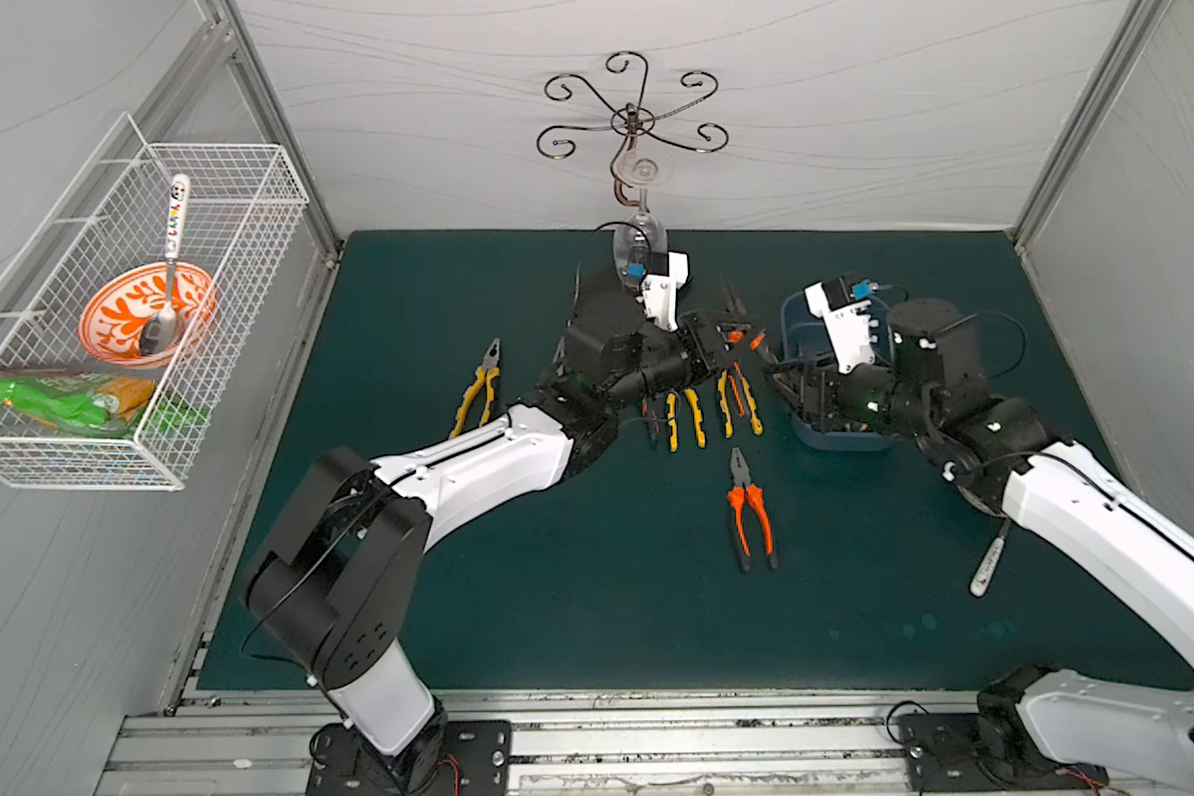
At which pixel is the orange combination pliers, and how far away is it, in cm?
(742, 490), 93.1 cm
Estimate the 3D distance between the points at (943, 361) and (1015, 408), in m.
0.084
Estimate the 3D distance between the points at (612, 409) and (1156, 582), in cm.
42.7
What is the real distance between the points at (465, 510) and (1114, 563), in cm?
45.1
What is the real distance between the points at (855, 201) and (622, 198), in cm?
44.6
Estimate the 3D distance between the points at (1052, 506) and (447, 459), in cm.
43.7
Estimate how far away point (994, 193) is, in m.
1.217
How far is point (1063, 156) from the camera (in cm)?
113.0
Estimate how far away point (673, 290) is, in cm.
76.3
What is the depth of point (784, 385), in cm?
75.5
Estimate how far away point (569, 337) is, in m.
0.650
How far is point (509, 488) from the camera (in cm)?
57.8
